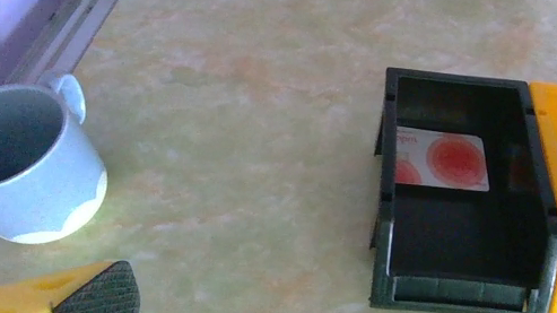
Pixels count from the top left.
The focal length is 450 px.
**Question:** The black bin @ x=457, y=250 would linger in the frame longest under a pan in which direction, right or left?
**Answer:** right

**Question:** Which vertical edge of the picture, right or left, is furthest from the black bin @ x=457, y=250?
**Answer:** left

